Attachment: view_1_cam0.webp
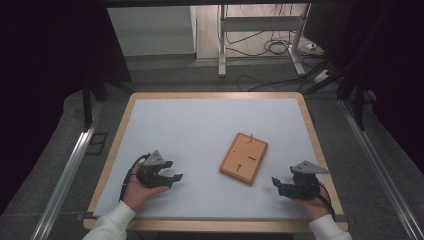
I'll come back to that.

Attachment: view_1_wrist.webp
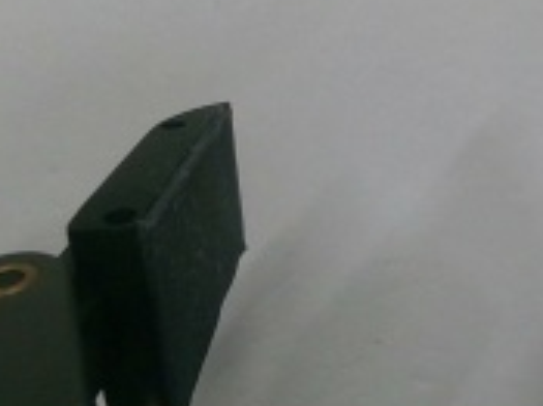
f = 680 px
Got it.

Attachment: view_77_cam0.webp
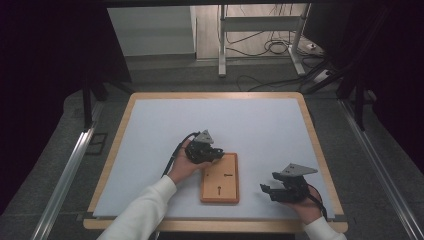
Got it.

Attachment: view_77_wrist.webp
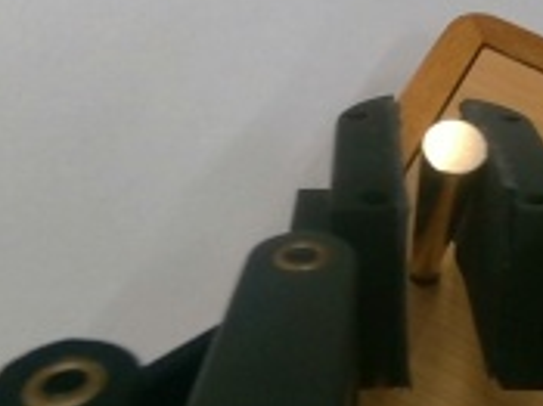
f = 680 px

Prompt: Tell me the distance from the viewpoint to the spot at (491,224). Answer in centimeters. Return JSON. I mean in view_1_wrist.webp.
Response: {"estimate_cm": 12.7}

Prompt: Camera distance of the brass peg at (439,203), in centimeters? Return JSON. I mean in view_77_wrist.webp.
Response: {"estimate_cm": 9.3}

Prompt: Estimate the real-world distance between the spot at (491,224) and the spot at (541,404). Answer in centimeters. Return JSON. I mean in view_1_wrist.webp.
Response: {"estimate_cm": 3.4}

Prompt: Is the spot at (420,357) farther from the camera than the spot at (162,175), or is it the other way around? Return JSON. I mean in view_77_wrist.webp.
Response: {"estimate": "spot at (162,175)"}

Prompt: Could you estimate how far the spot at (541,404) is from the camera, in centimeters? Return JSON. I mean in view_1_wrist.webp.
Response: {"estimate_cm": 11.1}

